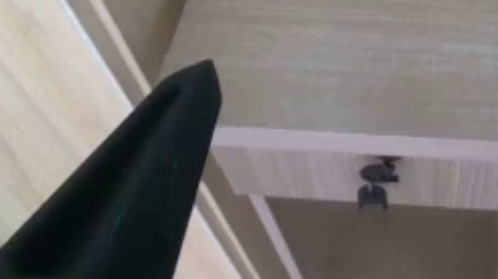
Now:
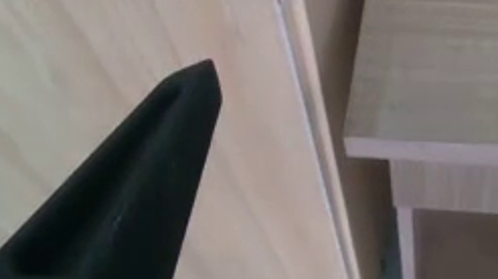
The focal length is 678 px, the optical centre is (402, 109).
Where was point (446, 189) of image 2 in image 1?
[275, 175]
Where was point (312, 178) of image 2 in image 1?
hidden
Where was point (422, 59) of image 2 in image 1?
[236, 46]
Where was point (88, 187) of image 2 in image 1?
on the gripper
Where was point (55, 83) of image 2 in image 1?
out of view
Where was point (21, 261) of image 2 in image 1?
on the gripper
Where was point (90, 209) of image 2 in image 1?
on the gripper
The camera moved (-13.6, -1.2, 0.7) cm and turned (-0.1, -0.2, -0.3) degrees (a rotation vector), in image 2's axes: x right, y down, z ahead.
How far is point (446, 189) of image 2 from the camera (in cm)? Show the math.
Same point in image 1: (275, 175)
Lens distortion: small
With the camera's turn undone = (275, 175) rotated by (0.1, 0.2, 0.3) degrees = (277, 173)
Parallax in x = 277 − 446 = -169 px
Pixels from centre = 277 − 402 = -125 px
Depth = (focal length × move right − pixels from centre × move ahead) ÷ parallax = (678 × (-13.6) − (-125) × 0.7) ÷ (-169) = (-9220.8 − (-87.5)) ÷ (-169) = -9133.3 ÷ (-169) = 54.0 cm
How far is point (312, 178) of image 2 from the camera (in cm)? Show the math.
Same point in image 1: hidden, so can't triangulate
Estimated depth ≈ 61.0 cm
